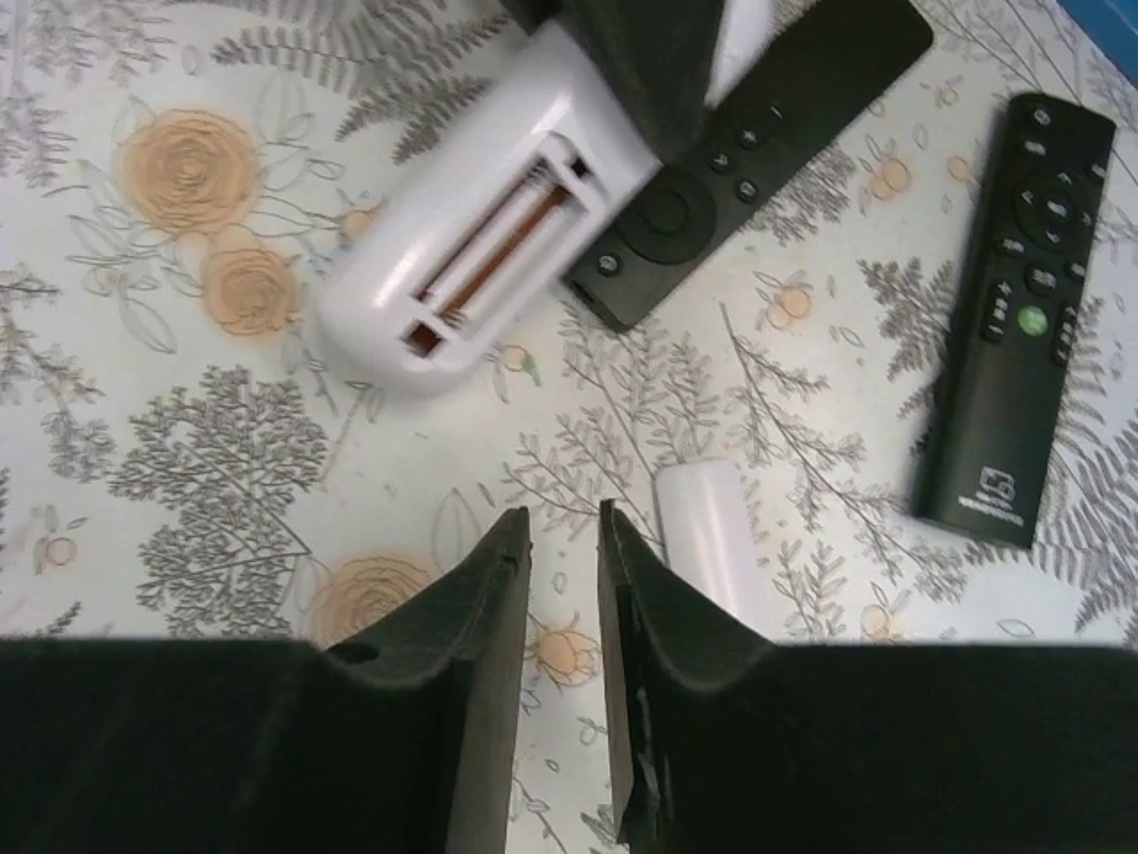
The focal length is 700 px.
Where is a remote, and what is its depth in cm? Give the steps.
Position in the image: (998, 395)
Opposite edges: (957, 305), (1075, 329)
Span in pixels = sqrt((1075 - 957)^2 + (329 - 305)^2) = 120 px
Physical span: about 3.7 cm
Distance = focal length * physical span / span in pixels = 700 * 3.7 / 120 = 21.6 cm
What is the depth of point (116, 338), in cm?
20.2
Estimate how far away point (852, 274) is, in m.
0.231
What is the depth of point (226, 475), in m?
0.201
